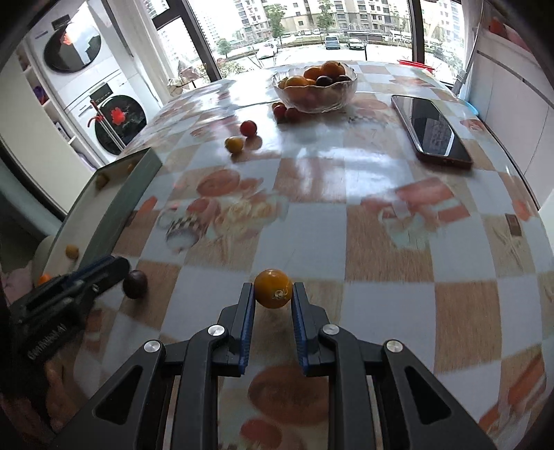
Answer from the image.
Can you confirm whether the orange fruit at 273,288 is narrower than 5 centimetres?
Yes.
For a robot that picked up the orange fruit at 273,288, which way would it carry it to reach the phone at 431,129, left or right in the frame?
Right.
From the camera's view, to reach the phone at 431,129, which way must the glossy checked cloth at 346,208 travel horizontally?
Right.
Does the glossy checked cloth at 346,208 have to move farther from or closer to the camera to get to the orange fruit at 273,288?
Closer.
